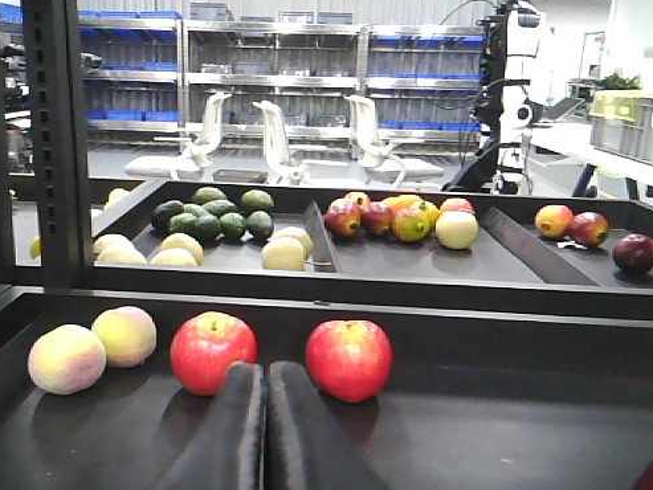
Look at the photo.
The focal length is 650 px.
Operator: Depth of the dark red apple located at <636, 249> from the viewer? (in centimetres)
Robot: About 118.0 cm
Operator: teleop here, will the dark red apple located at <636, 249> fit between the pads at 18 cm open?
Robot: Yes
